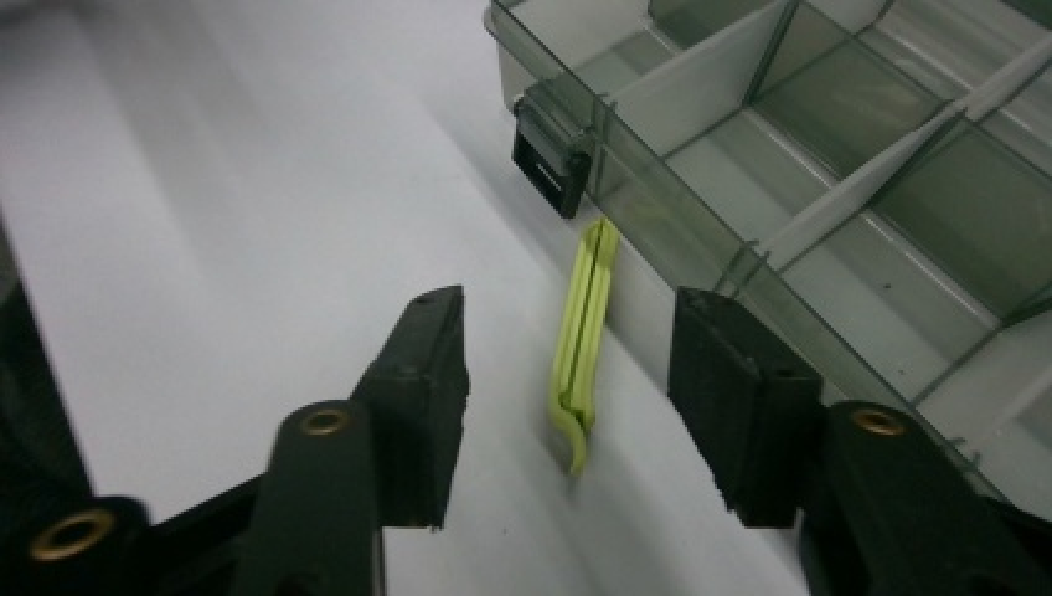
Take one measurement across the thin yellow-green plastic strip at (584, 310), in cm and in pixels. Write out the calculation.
True size ~ 5.7 cm
Opposite edges: (567, 439), (597, 220)
Size in the image = sqrt((597 - 567)**2 + (439 - 220)**2) = 221 px
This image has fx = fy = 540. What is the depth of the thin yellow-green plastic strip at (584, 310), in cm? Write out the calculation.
Depth = focal length * true size / size in the image = 540 * 5.7 / 221 = 13.9 cm
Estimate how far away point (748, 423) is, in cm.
7.0
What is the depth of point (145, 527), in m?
0.056
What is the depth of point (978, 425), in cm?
13.0
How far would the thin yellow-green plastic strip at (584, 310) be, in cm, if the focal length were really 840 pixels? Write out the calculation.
Depth = focal length * true size / size in the image = 840 * 5.7 / 221 = 21.7 cm
